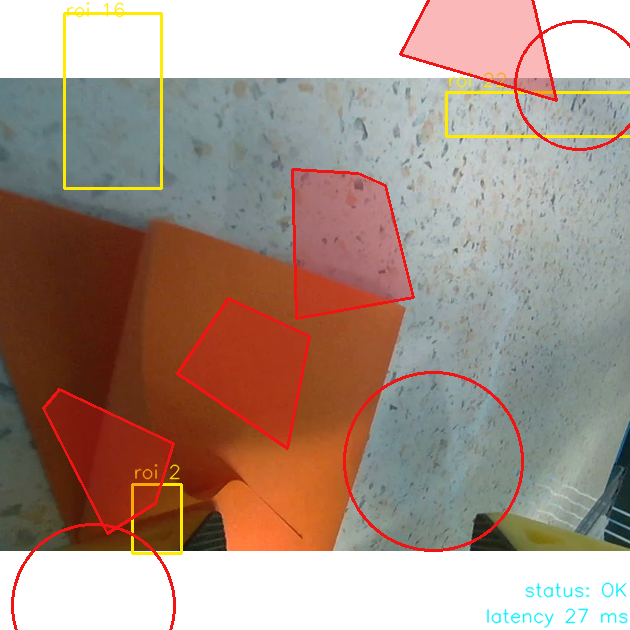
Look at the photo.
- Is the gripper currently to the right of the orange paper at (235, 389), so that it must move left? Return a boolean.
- True
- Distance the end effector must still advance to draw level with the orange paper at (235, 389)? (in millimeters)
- Approx. 9mm
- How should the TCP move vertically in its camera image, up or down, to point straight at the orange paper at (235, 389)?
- Up
